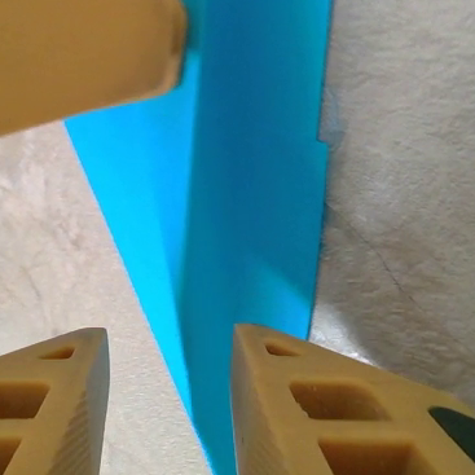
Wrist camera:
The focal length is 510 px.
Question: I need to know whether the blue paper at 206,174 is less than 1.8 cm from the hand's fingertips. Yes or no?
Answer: no

